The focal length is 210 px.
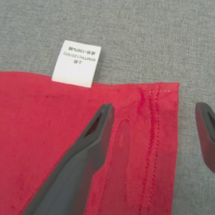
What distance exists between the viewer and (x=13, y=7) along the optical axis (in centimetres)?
17.3

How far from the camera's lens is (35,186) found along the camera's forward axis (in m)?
0.13

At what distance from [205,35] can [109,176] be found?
122mm

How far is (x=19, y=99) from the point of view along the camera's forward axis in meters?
0.15

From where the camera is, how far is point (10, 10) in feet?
0.57

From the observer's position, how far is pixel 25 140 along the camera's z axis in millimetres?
141

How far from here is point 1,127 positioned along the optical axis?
145mm

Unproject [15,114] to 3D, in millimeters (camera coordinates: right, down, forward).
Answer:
(-60, 4, 147)

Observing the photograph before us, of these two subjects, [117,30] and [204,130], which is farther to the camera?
[117,30]

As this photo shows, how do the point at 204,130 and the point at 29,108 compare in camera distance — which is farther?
the point at 29,108

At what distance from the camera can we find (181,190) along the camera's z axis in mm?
122

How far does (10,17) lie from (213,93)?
0.17 m

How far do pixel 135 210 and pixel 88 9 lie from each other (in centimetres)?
14.7

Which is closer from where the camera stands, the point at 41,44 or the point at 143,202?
the point at 143,202

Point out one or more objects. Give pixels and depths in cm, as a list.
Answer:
- white care label (76, 64): 14.7 cm

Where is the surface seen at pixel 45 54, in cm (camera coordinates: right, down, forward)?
(-4.5, -3.9, 15.6)

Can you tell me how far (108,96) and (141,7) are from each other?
7.8 centimetres

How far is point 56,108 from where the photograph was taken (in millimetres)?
145
